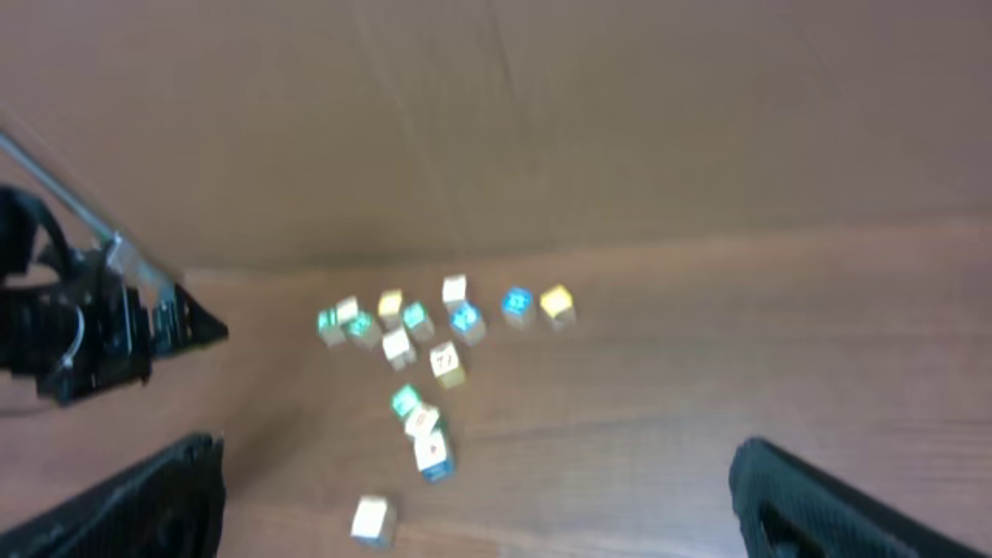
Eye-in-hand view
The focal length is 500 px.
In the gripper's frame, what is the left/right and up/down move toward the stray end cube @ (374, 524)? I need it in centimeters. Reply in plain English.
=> To line the gripper up with the stray end cube @ (374, 524) in its own frame, it should move 11.2 cm to the left and 33.6 cm down.
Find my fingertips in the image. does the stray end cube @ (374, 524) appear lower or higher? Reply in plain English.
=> In the image, the stray end cube @ (374, 524) appears lower than the fingertips.
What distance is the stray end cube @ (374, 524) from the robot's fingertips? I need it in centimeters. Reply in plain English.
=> The fingertips are 43.9 cm from the stray end cube @ (374, 524).
